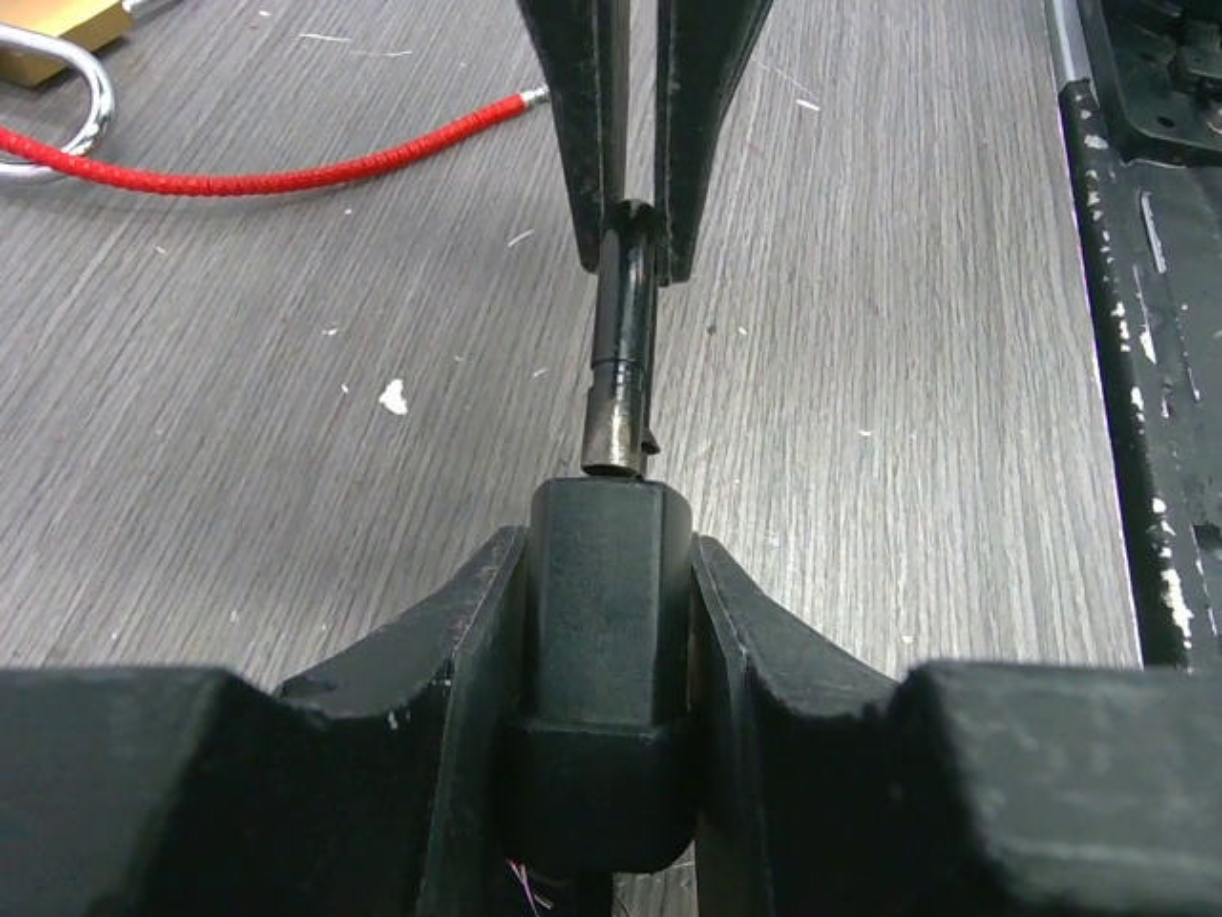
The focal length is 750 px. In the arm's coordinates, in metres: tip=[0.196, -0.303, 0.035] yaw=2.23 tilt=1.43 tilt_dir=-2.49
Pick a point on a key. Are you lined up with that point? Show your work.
Key: pixel (621, 365)
Where the gripper would land if it went straight down: (600, 546)
Gap right in the picture ≈ 0.001 m
Gap up in the picture ≈ 0.012 m
Picture right, in the arm's axes = (cos(yaw), sin(yaw)) = (cos(2.23), sin(2.23)) = (-0.612, 0.790)
Picture up, in the arm's axes = (-sin(yaw), cos(yaw)) = (-0.790, -0.612)
Move = gap right × picture right + gap up × picture up = 0.001 × (-0.612, 0.790) + 0.012 × (-0.790, -0.612) = (-0.010, -0.007) m
Goal = tip + move = (0.196, -0.303) + (-0.010, -0.007) = (0.186, -0.310) m
Length of the move = √((-0.010)² + (-0.007)²) = 0.012 m
Lined up (within 0.02 m)? 0.012 < 0.02, so yes
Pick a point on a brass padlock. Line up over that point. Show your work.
Brass padlock: pixel (56, 39)
Where the gripper would land if it went straight down: (600, 546)
Gap right in the picture ≈ -0.158 m
Gap up in the picture ≈ 0.146 m
Picture right, in the arm's axes = (cos(yaw), sin(yaw)) = (cos(2.23), sin(2.23)) = (-0.612, 0.790)
Picture up, in the arm's axes = (-sin(yaw), cos(yaw)) = (-0.790, -0.612)
Move = gap right × picture right + gap up × picture up = -0.158 × (-0.612, 0.790) + 0.146 × (-0.790, -0.612) = (-0.019, -0.214) m
Goal = tip + move = (0.196, -0.303) + (-0.019, -0.214) = (0.177, -0.517) m
Length of the move = √((-0.019)² + (-0.214)²) = 0.215 m
Lined up already (within 0.02 m)? 0.215 ≥ 0.02, so no
